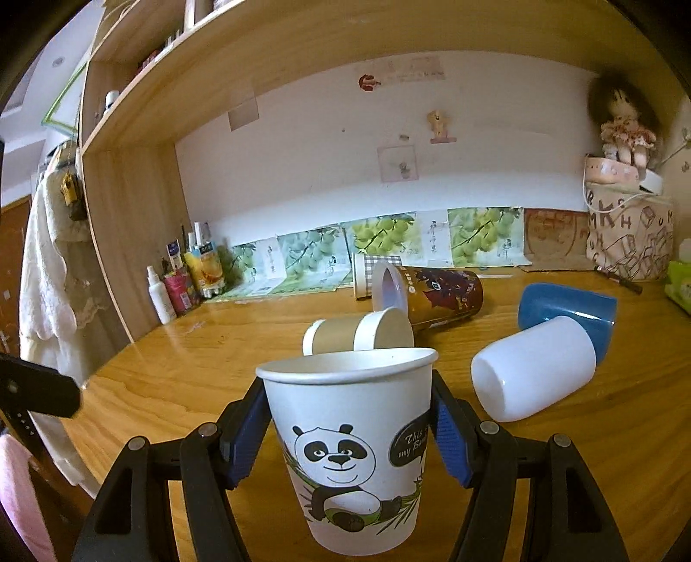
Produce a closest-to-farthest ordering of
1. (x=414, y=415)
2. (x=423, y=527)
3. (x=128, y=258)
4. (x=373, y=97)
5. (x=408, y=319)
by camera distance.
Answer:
(x=414, y=415) → (x=423, y=527) → (x=408, y=319) → (x=373, y=97) → (x=128, y=258)

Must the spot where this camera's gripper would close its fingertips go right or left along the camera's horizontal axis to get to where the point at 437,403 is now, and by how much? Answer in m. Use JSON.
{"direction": "right", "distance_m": 0.032}

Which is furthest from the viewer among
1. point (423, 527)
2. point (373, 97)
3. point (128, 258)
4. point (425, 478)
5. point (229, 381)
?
point (128, 258)

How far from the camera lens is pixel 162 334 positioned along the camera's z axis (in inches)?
17.46

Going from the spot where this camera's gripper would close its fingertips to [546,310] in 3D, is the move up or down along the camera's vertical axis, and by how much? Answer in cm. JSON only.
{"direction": "up", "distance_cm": 3.1}

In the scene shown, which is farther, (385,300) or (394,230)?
(394,230)

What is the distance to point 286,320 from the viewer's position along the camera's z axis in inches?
15.41

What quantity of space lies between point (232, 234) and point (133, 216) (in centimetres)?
25.9

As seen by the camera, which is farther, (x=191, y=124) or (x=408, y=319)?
(x=191, y=124)

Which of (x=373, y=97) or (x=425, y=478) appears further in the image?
(x=373, y=97)

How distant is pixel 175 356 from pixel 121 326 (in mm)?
235

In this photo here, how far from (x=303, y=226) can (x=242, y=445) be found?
0.511 m

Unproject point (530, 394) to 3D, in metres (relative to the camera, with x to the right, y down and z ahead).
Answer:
(0.115, 0.056, 0.133)

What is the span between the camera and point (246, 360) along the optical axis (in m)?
0.305

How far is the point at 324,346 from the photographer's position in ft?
0.725

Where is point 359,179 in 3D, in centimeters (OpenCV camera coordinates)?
(1.9, -23.8, 46.5)

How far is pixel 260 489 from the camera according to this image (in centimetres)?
14.5

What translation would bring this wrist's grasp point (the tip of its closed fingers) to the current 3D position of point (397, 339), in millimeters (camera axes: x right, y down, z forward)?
(37, -9, 81)

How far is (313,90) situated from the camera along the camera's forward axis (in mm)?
396

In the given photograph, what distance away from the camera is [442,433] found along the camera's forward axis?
0.267 ft

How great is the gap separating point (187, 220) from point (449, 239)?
25.12 inches

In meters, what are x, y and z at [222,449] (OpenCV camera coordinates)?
(-0.039, 0.045, 0.066)

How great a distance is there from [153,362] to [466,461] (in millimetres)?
448

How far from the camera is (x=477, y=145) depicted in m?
0.377

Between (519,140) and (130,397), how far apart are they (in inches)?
29.69

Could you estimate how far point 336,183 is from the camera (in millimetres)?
479

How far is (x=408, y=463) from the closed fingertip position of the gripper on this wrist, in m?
0.057
